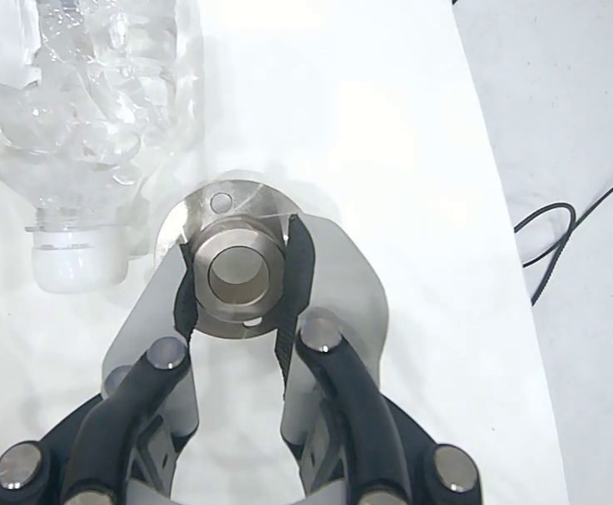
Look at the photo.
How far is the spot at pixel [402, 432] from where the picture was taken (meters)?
About 0.078 meters.

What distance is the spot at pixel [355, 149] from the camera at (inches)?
I'd estimate 5.9 inches.

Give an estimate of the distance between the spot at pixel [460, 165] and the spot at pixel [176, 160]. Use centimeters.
I'd say 10.4 centimeters.

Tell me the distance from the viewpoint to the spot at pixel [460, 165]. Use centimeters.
It's about 15.0 centimeters away.

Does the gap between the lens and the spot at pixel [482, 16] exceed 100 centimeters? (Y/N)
N

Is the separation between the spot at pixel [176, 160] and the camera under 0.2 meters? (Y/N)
Y

